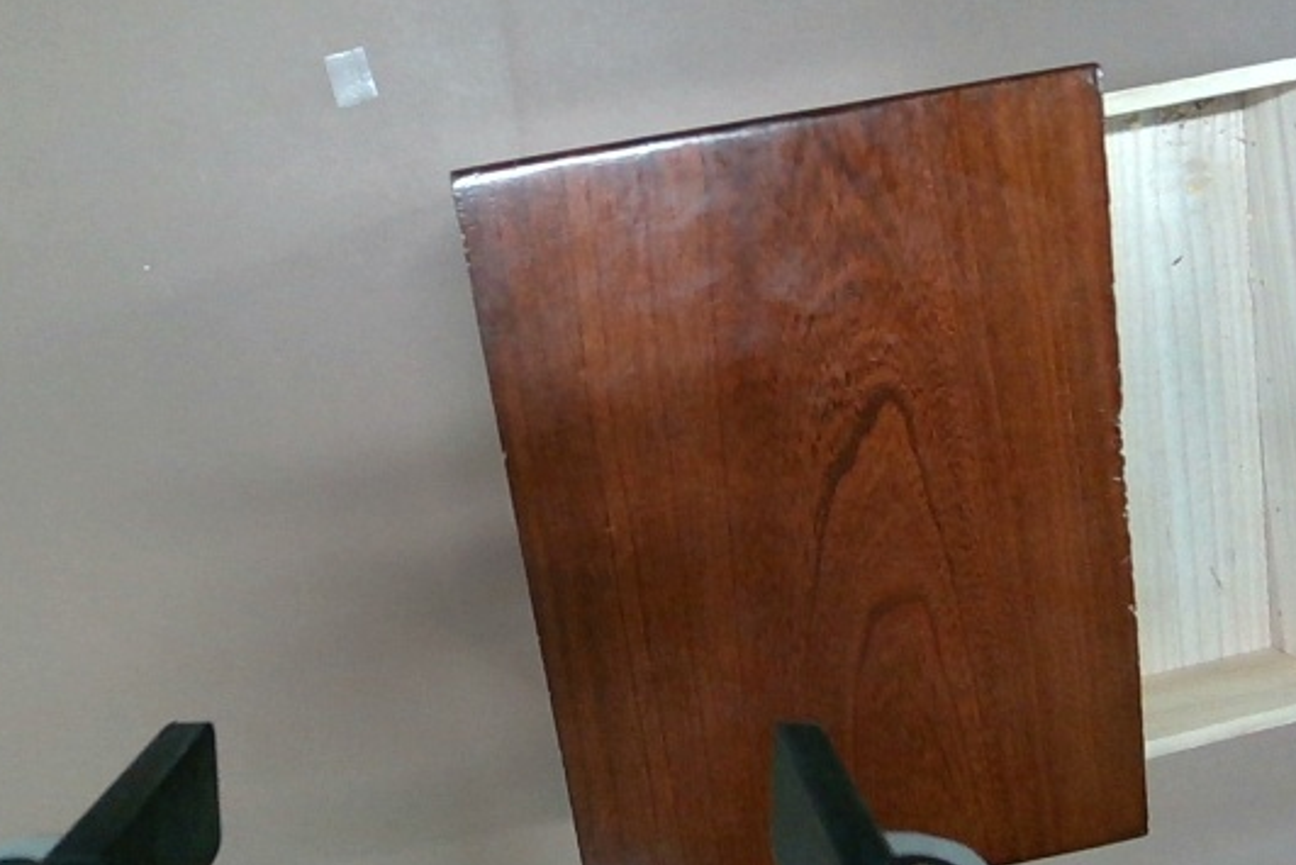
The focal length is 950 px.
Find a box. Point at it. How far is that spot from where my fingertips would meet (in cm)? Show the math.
Where the fingertips would meet: at (496, 747), depth ≈ 16.4 cm
Box: at (817, 478), depth ≈ 38.5 cm
Forward = object depth − fingertip depth = 38.5 − 16.4 = 22.1 cm
Right of the fingertips ≈ 11.7 cm
Down from the fingertips ≈ -2.6 cm
Straight-line distance = √(forward² + right² + down²) = √(22.1² + 11.7² + (-2.6)²) = 25.1 cm
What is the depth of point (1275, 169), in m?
0.457
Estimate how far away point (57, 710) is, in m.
0.601
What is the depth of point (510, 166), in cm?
35.8
